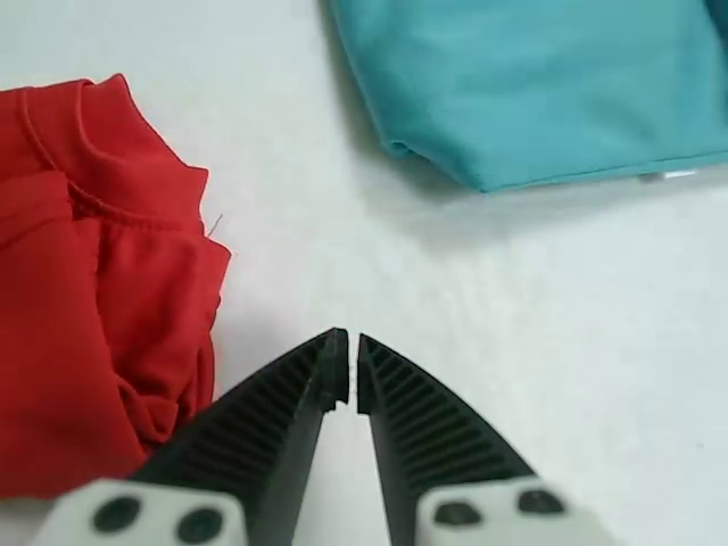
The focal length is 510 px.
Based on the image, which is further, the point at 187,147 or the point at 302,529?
the point at 187,147

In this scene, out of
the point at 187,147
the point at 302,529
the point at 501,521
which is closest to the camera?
the point at 501,521

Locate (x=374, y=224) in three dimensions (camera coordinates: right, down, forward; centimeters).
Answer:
(0.0, -1.6, 17.2)

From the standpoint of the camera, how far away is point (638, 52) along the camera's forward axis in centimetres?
17.2

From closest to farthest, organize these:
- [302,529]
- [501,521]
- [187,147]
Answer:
[501,521] → [302,529] → [187,147]

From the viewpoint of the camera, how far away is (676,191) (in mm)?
177

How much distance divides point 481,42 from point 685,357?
0.118 meters

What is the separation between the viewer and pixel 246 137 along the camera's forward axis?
18.0 cm

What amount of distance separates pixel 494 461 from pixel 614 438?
0.087 m

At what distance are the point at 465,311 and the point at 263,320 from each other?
65 millimetres

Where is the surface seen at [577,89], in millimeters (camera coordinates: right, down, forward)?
(65, -59, 165)

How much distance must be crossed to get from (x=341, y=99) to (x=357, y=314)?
0.260ft

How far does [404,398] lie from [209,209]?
4.00 inches

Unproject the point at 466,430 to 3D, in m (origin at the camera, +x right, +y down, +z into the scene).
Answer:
(0.017, 0.029, 0.095)

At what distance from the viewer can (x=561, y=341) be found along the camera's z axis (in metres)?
0.162

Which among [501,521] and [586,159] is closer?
[501,521]

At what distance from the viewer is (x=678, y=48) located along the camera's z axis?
17.5 cm

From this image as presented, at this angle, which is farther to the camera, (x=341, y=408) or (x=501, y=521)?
(x=341, y=408)

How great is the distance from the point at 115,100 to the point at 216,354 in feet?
0.261

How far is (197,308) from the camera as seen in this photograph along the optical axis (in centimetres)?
15.0

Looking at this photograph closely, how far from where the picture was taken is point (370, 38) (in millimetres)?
172

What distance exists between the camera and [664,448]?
0.504 feet

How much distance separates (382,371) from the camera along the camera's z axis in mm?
118
